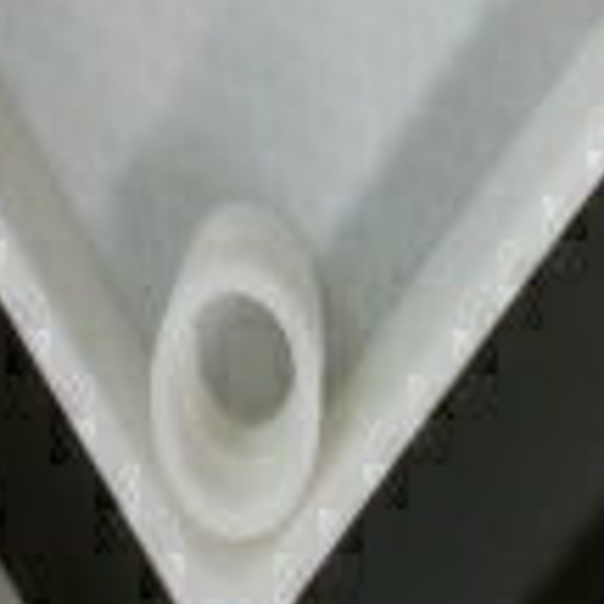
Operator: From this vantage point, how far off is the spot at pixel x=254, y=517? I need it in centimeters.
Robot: It's 17.4 cm away.
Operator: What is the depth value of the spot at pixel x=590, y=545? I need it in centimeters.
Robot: Somewhere near 20.6 cm.
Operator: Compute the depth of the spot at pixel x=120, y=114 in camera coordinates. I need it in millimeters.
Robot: It's about 190 mm away.
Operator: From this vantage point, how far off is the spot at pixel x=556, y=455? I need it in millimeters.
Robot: It's roughly 203 mm from the lens.
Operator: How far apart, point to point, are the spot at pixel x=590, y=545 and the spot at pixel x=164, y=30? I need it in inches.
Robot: ~4.6 in
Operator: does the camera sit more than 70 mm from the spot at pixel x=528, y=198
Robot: Yes.
